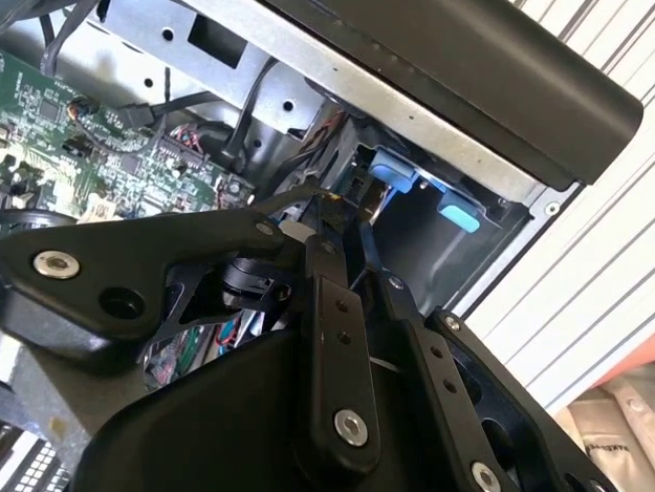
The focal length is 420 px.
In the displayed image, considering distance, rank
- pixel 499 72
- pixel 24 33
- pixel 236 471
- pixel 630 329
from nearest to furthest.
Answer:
pixel 236 471 < pixel 499 72 < pixel 24 33 < pixel 630 329

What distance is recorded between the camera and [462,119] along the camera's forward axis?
13.3cm

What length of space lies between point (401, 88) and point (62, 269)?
0.106 m

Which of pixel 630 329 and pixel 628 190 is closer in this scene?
pixel 628 190

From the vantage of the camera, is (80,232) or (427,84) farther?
(427,84)

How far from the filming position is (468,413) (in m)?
0.078

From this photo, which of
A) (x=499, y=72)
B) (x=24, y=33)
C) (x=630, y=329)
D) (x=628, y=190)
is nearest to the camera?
(x=499, y=72)

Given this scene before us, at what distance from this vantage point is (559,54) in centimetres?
12.9

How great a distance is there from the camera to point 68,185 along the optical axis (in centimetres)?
29.6

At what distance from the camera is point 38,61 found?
26.8 centimetres

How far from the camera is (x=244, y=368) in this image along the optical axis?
0.243 feet

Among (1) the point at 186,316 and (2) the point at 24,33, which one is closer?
(1) the point at 186,316

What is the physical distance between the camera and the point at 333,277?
109mm

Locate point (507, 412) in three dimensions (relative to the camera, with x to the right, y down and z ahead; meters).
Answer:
(0.041, 0.038, 0.095)

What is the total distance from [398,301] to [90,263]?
77mm

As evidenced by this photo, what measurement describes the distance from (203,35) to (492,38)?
0.415ft

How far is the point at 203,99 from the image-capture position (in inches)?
10.23

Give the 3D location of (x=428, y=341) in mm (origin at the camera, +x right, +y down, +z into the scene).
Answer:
(23, 22, 95)

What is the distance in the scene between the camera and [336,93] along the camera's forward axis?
5.08 inches

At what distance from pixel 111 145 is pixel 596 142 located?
11.13 inches

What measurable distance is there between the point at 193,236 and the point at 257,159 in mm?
219

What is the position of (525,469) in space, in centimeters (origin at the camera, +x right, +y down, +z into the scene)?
(4.1, 4.6, 8.5)
